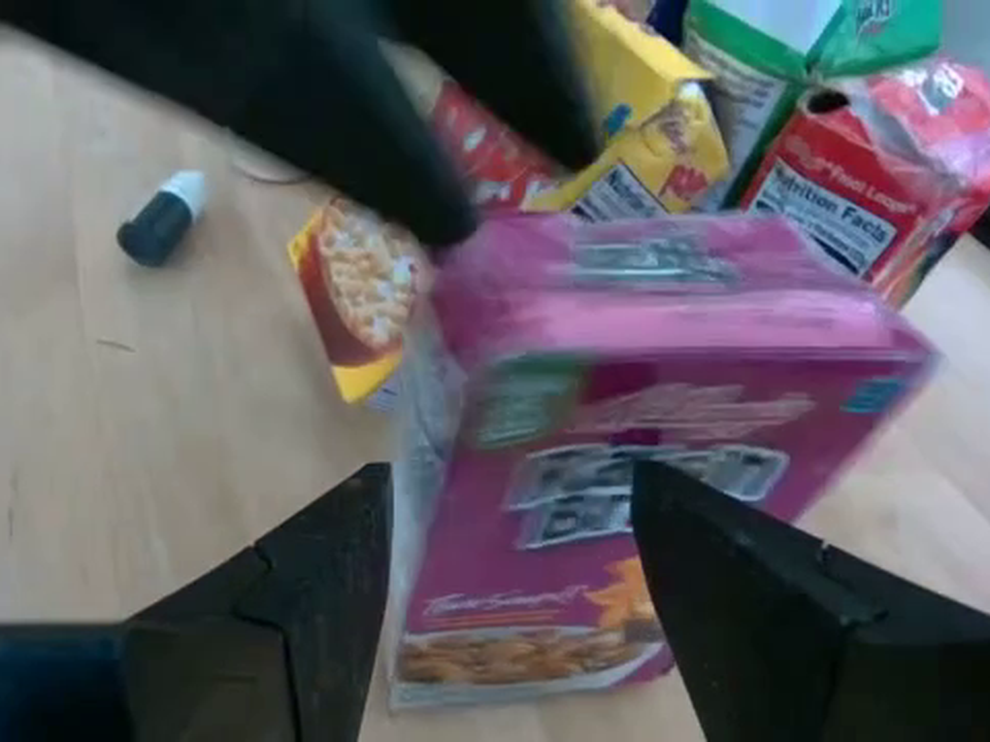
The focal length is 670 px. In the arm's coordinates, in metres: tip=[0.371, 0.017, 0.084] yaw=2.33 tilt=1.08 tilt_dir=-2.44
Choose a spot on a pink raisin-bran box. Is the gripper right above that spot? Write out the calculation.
Pink raisin-bran box: pixel (661, 339)
Where the gripper would land: (511, 488)
Offset right in the image ≈ 0.016 m
Offset up in the image ≈ 0.007 m
Image right, in the arm's axes = (cos(yaw), sin(yaw)) = (cos(2.33), sin(2.33)) = (-0.688, 0.725)
Image up, in the arm's axes = (-sin(yaw), cos(yaw)) = (-0.725, -0.688)
Move = offset right * image right + offset up * image up = 0.016 * (-0.688, 0.725) + 0.007 * (-0.725, -0.688) = (-0.016, 0.007) m
New position = tip + move = (0.371, 0.017) + (-0.016, 0.007) = (0.355, 0.024) m
Length of the move = sqrt((-0.016)^2 + 0.007^2) = 0.017 m
Lined up (within 0.02 m)? 0.017 < 0.02, so yes
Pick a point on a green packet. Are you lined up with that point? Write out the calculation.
Green packet: pixel (780, 44)
Where the gripper would land: (511, 488)
Offset right in the image ≈ 0.070 m
Offset up in the image ≈ 0.114 m
Image right, in the arm's axes = (cos(yaw), sin(yaw)) = (cos(2.33), sin(2.33)) = (-0.688, 0.725)
Image up, in the arm's axes = (-sin(yaw), cos(yaw)) = (-0.725, -0.688)
Move = offset right * image right + offset up * image up = 0.070 * (-0.688, 0.725) + 0.114 * (-0.725, -0.688) = (-0.131, -0.028) m
New position = tip + move = (0.371, 0.017) + (-0.131, -0.028) = (0.240, -0.011) m
Length of the move = sqrt((-0.131)^2 + (-0.028)^2) = 0.134 m
Lined up (within 0.02 m)? 0.134 >= 0.02, so no
